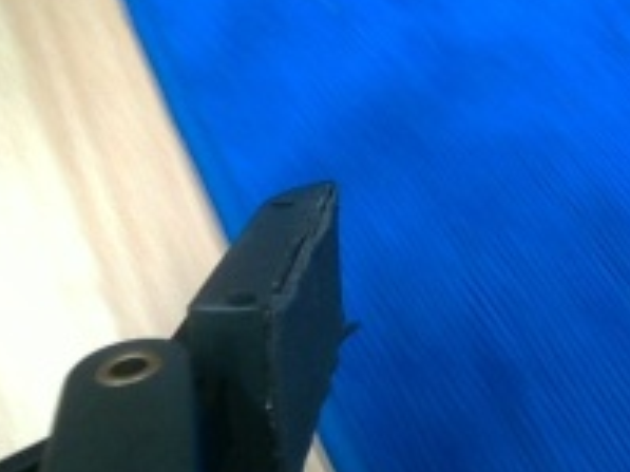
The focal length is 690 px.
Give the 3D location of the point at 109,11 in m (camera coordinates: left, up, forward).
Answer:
(0.052, 0.059, 0.189)

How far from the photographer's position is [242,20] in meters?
0.185

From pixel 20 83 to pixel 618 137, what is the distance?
147 mm

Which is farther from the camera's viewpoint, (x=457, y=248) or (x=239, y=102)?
(x=239, y=102)

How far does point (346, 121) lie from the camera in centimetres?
16.8

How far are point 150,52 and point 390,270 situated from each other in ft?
0.279

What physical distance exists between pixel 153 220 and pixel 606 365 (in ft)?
0.336

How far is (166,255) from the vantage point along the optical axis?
0.157m

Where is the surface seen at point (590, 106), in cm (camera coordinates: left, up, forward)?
(-7.0, 3.3, 16.6)

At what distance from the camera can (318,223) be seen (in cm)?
8.9

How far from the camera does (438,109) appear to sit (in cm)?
16.8

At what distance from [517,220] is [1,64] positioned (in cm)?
13.1

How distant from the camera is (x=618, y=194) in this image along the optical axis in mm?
154

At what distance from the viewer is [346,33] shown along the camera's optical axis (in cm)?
18.1

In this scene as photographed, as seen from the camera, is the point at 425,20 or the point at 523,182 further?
the point at 425,20

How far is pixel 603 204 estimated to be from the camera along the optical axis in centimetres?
15.3

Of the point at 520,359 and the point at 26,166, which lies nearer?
the point at 520,359

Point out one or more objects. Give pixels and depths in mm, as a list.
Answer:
- cloth [609,58]: 172 mm
